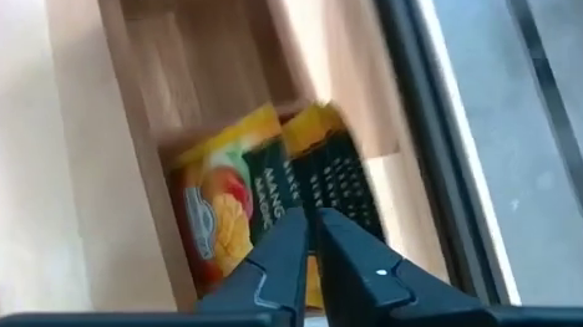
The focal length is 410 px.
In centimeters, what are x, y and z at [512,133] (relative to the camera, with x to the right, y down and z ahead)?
(70.1, -9.5, 129.8)

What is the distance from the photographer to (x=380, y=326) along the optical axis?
6.3 centimetres

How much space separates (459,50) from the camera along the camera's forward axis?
129.8 cm

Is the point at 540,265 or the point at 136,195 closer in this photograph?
the point at 136,195

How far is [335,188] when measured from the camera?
13.7cm

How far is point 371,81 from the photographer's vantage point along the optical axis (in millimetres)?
242

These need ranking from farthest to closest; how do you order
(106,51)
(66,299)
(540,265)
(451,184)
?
(540,265) > (451,184) > (106,51) > (66,299)

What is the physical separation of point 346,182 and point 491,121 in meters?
1.305

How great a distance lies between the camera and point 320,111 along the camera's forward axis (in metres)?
0.140

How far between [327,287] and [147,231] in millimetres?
126

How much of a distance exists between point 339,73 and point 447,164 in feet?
0.263

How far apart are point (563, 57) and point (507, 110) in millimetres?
337

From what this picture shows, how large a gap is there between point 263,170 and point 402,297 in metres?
0.095

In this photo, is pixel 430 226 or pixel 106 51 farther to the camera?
pixel 430 226

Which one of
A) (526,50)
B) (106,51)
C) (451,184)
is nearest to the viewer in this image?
(106,51)

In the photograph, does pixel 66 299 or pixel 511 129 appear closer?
pixel 66 299

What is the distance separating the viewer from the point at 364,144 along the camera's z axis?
0.764ft

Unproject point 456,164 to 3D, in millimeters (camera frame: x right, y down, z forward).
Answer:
(92, 1, 229)

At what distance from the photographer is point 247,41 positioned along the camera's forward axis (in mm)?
219

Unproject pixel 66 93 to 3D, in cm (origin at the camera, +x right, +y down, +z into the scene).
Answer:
(-11.1, -3.5, 19.6)

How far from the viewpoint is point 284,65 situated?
18.5 centimetres

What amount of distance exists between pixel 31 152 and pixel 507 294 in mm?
254

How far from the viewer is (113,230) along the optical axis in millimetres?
191
